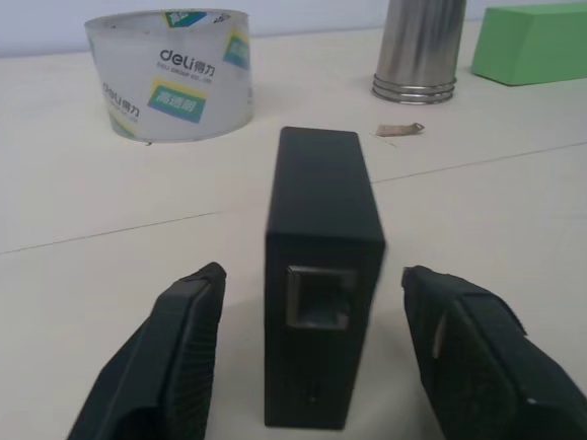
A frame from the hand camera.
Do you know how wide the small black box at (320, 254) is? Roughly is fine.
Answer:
20 mm.
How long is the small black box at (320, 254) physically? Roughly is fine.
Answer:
75 mm.
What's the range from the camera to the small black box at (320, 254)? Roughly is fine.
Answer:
69 mm.
